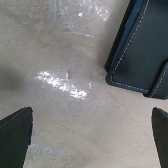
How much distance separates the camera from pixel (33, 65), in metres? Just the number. 0.16
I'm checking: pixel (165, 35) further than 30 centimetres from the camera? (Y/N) N.
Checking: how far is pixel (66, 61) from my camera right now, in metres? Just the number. 0.17
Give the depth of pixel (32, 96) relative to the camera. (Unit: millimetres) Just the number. 174
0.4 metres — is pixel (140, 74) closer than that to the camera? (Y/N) Y.
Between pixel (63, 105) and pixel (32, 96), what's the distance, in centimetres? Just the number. 3
